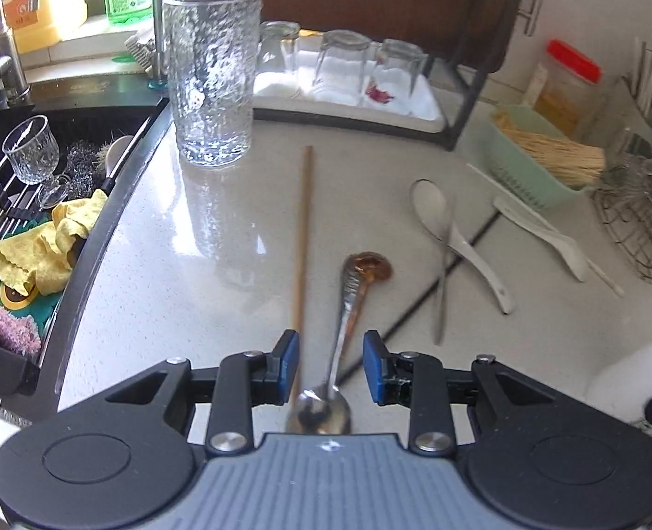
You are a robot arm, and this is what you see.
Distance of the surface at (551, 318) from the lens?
27.8 centimetres, roughly.
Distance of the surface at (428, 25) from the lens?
33.5 centimetres, roughly.
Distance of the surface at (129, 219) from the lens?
26.5 centimetres, roughly.
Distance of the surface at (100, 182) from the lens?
35.0 centimetres, roughly.
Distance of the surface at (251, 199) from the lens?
29.6 centimetres, roughly.
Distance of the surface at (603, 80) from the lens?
35.4 centimetres, roughly.
